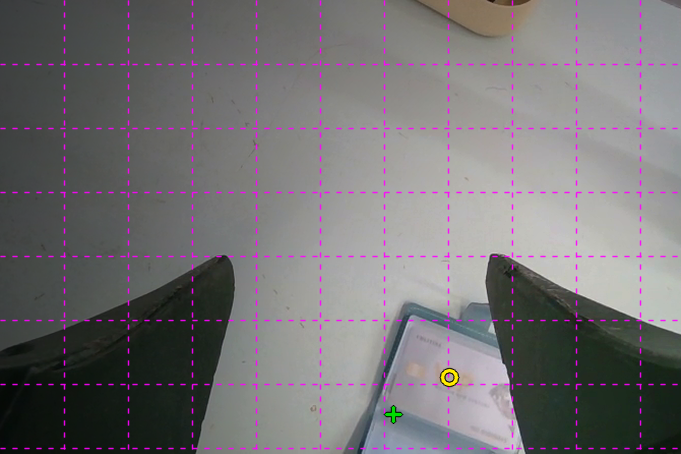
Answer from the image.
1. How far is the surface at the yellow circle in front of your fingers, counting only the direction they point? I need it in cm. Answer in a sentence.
The forward offset of the surface at the yellow circle from the gripper's fingertips along the approach axis is 2.0 cm.
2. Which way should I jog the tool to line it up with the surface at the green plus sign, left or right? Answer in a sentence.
To grasp the surface at the green plus sign, the jaws have to slide right.
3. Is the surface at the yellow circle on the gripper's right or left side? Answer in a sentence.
In the photo, the surface at the yellow circle is found to the right of the gripper.
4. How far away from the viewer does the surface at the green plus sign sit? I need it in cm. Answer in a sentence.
In this image, the depth of the surface at the green plus sign is roughly 29.0 cm.
